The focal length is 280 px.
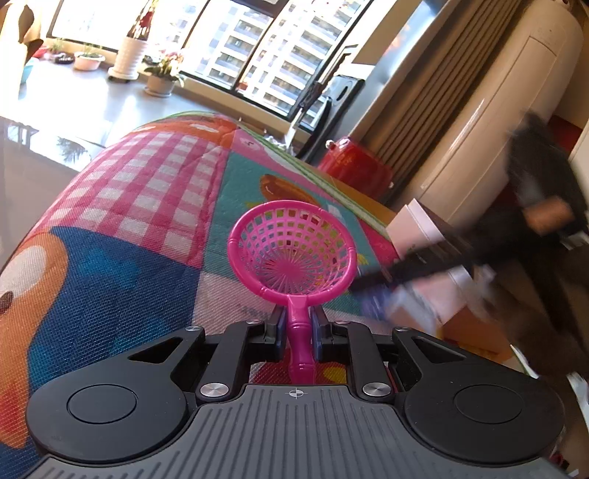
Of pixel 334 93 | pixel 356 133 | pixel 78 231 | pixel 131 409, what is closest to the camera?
pixel 131 409

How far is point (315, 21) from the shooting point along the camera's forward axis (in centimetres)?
206.1

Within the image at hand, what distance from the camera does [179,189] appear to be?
20.5 centimetres

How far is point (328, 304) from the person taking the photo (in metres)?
0.20

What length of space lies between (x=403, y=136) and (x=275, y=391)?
45.70 inches

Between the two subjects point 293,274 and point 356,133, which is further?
point 356,133

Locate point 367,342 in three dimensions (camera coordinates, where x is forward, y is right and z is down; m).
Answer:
(0.083, 0.023, 0.033)

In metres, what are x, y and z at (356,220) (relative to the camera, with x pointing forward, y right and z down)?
(0.374, 0.082, -0.027)

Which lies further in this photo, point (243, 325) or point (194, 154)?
point (194, 154)

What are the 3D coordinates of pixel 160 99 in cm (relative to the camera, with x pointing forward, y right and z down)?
(189.5, -114.2, -118.2)

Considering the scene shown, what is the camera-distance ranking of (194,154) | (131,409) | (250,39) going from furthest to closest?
(250,39)
(194,154)
(131,409)

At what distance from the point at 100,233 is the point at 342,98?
1.50 metres

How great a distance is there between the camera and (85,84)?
1.44 m

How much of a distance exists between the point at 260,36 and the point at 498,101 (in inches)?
89.70

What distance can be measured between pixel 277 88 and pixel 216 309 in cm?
283.9

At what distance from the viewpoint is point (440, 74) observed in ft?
2.83

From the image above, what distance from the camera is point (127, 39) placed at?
153.0 cm

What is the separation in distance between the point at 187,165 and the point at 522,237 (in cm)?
26.9

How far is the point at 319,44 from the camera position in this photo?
2223mm

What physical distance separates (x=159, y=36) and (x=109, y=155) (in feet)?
8.97

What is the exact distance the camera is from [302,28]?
2.11m

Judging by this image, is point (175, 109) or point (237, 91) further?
point (237, 91)

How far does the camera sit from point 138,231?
15.0 centimetres
